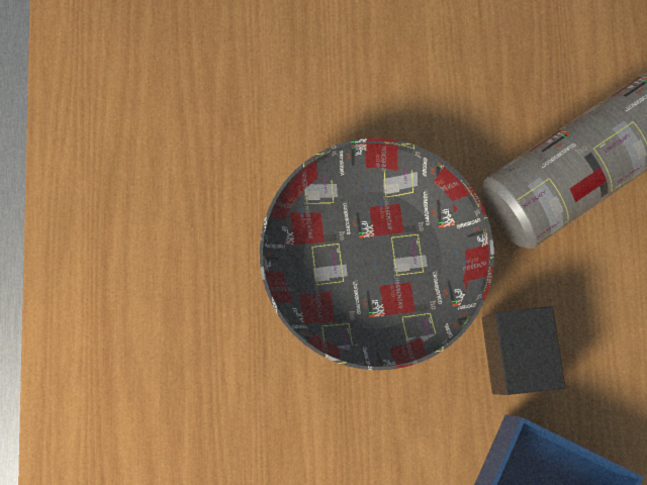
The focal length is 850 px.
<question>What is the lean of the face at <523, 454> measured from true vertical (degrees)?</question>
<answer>roughly 90 degrees</answer>
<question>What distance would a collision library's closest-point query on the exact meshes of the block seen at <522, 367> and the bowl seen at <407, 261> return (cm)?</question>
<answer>roughly 0.8 centimeters</answer>
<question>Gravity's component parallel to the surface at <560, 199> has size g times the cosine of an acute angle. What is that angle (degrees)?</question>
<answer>roughly 65 degrees</answer>
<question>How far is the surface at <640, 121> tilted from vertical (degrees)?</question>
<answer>roughly 88 degrees</answer>
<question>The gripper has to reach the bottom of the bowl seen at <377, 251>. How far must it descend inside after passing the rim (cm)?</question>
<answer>roughly 3.4 centimeters</answer>
